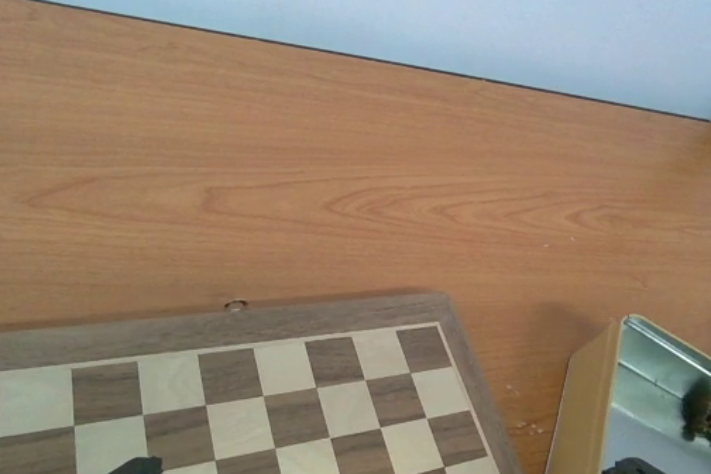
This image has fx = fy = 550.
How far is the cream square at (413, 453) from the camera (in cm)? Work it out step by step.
Physical size ≈ 2.8 cm
Edge pixels: (404, 424), (420, 472)
Size in the image = √((420 − 404)² + (472 − 424)²) = 51 px
Distance = focal length × physical size ÷ size in the image = 550 × 2.8 ÷ 51 = 30.2 cm
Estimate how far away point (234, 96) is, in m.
0.46
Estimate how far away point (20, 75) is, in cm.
39.2
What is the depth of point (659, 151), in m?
0.66
